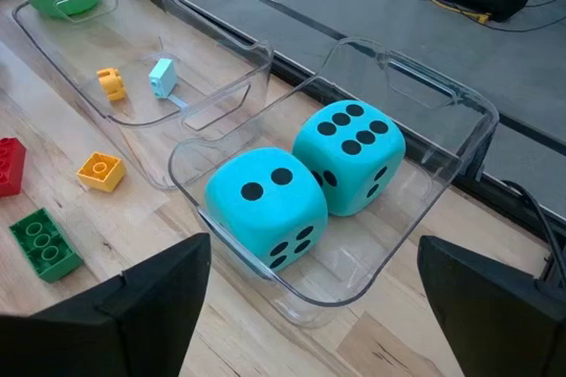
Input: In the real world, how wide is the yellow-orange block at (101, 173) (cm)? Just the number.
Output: 3.8
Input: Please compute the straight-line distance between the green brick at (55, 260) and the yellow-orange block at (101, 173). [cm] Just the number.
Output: 9.6
